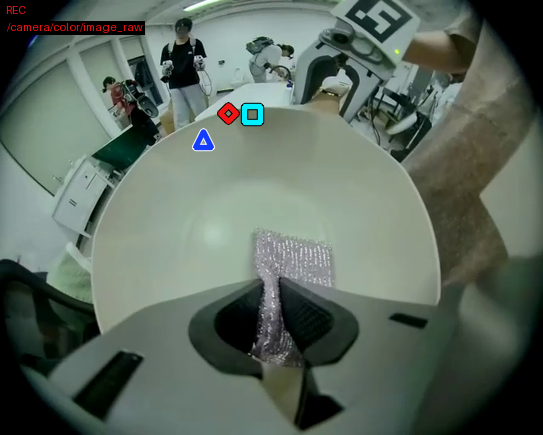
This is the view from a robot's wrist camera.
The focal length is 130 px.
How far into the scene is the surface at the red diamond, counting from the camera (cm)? 14.2
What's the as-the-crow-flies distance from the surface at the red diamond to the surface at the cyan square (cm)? 3.3
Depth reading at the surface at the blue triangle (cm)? 15.5
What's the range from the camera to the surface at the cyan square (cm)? 14.3
